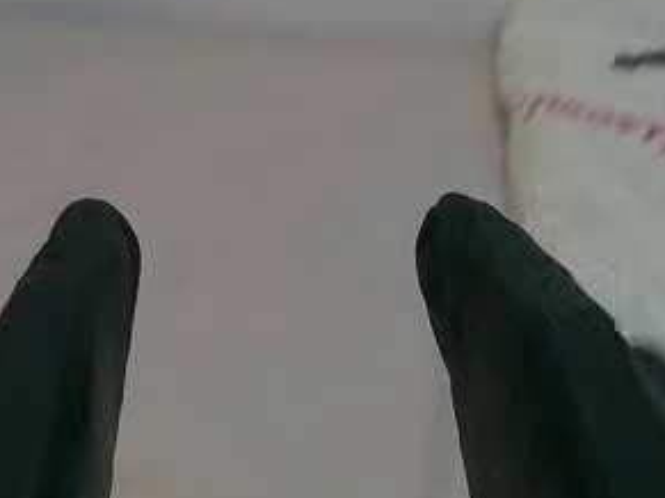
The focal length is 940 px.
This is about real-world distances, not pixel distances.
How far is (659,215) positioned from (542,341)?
546 mm

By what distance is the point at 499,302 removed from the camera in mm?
88

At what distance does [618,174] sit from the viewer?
0.631 metres

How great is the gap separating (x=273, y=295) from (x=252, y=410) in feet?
0.316

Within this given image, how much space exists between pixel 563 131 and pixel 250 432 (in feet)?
1.050

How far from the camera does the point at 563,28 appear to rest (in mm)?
799

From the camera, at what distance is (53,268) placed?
0.277ft

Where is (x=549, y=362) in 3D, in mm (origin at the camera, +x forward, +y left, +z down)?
(77, -16, 9)

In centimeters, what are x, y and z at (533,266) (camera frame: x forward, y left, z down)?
(9.0, -1.8, 0.1)

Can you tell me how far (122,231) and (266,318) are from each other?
0.484m

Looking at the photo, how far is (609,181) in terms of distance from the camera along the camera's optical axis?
626 millimetres

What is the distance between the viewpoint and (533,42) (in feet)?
2.604

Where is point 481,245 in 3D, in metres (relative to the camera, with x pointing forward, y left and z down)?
(0.096, -0.014, -0.001)

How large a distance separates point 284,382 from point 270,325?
0.047m

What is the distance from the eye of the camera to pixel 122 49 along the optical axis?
85.2 cm

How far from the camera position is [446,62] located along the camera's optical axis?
856mm

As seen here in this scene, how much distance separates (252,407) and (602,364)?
0.453 meters

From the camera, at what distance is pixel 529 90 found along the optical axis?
733 mm
